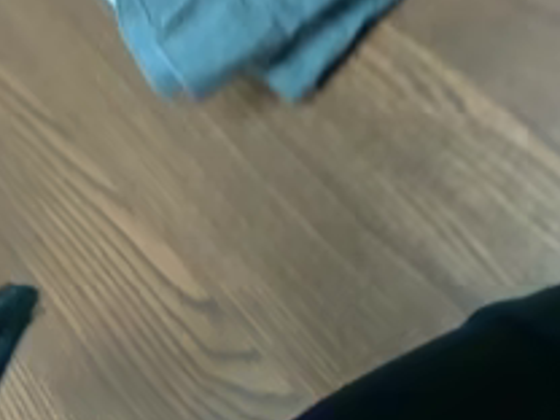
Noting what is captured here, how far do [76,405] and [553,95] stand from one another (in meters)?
0.30

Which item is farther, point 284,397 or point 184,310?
point 184,310

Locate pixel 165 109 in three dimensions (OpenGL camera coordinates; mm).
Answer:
(-66, 57, -495)

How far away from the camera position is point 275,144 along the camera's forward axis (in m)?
0.45

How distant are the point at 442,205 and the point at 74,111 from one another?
0.815 ft

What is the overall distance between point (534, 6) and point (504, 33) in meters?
0.02

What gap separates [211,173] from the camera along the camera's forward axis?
18.49 inches

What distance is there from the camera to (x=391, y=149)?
1.362 feet

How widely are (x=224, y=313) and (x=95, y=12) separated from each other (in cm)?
21.5

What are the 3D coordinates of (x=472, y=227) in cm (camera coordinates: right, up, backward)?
(8.1, -0.8, -38.9)

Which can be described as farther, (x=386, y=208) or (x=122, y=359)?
(x=122, y=359)

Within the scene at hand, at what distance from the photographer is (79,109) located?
532 millimetres

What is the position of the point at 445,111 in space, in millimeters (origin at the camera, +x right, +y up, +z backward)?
(72, 44, -405)

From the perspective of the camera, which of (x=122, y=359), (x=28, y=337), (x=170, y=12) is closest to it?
(x=170, y=12)

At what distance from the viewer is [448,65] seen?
40.8 centimetres

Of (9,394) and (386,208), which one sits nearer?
(386,208)

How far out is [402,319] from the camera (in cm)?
39.8

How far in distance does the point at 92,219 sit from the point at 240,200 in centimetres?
10.6

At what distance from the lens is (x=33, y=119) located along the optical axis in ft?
1.82

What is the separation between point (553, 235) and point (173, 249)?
7.82 inches

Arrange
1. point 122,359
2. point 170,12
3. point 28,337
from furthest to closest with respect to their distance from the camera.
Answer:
point 28,337, point 122,359, point 170,12

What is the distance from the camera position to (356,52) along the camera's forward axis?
17.08 inches

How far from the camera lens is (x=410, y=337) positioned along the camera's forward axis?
394 millimetres
